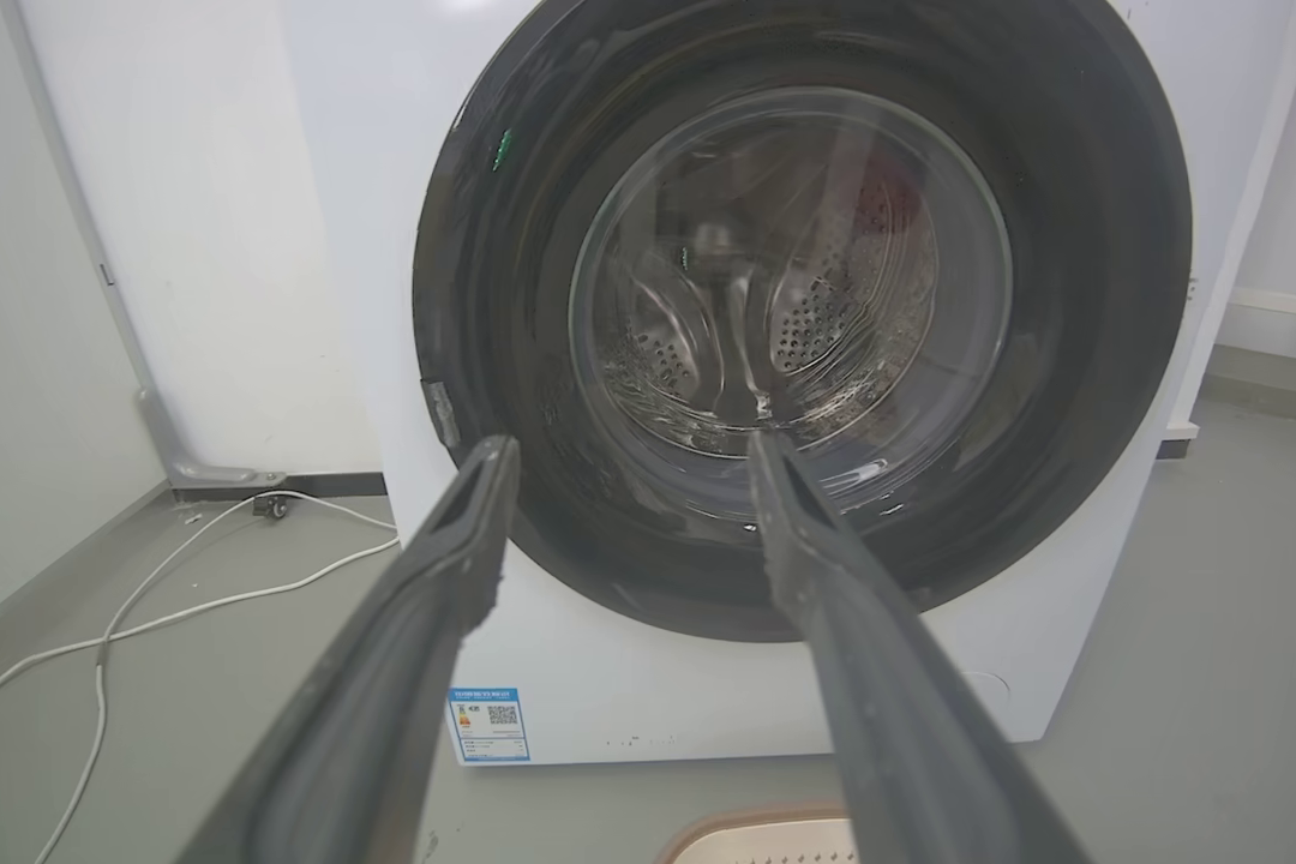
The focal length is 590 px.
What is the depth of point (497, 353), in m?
0.385
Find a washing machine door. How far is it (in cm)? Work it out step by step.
Pixel: (1092, 301)
Endpoints: (414, 321), (1179, 321)
Span in pixels = 1179 − 414 = 765 px
Real span ≈ 48.5 cm
Distance = focal length × real span / span in pixels = 590 × 48.5 / 765 = 37.4 cm
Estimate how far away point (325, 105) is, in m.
0.346
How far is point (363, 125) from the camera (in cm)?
35.1
